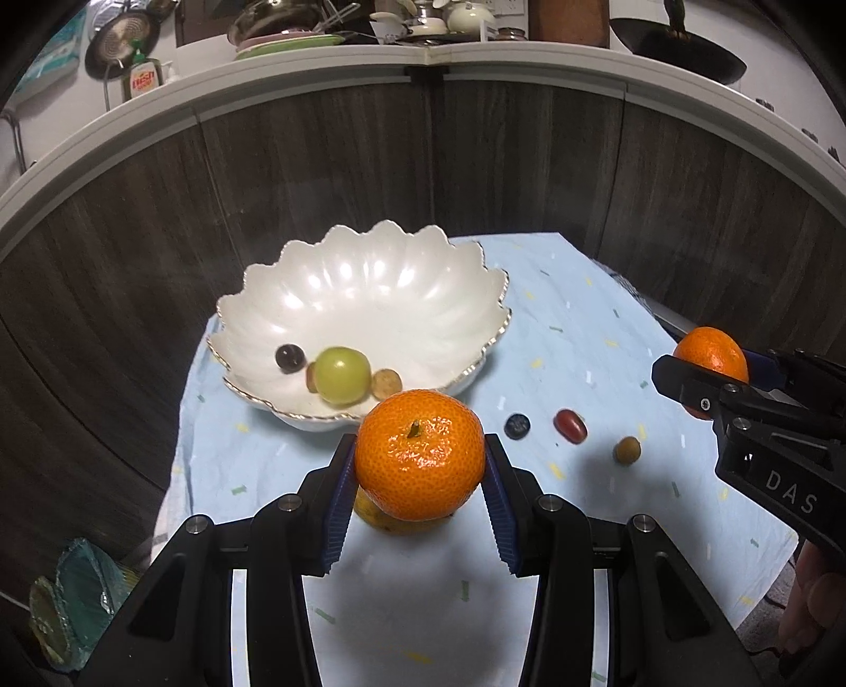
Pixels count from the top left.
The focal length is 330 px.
Q: If an editor dragged the two together until they overlapped, respecting occlusion by depth, which of the green fruit at [342, 370] or the tangerine at [421, 442] would stay fully visible?
[A] the green fruit
[B] the tangerine
A: [B] the tangerine
Q: If someone denied that the green fruit at [342, 370] is nearer the camera than the tangerine at [421, 442], would they be wrong or right?
[A] right
[B] wrong
A: [A] right
